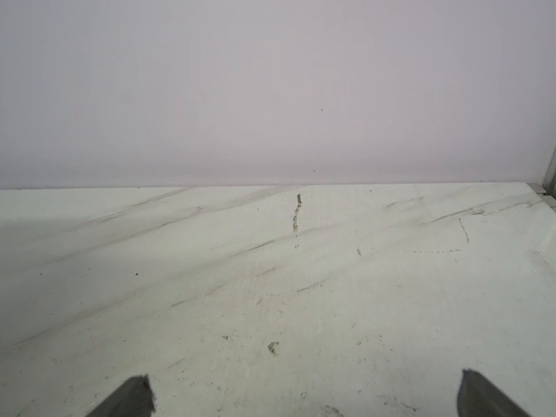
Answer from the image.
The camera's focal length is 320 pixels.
> What's the distance from my viewpoint to point (x=532, y=147)?
approximately 0.38m
> What's the distance from my viewpoint to point (x=485, y=273)?
approximately 0.27m
> What's the distance from my viewpoint to point (x=543, y=132)?
approximately 0.37m
> What's the distance from my viewpoint to point (x=8, y=384)?
approximately 0.23m
> What's the distance from my viewpoint to point (x=549, y=391)?
approximately 0.19m
> What's the distance from my viewpoint to point (x=464, y=279)?
approximately 0.26m
> How far from the camera would you say point (x=37, y=155) is?
approximately 0.48m
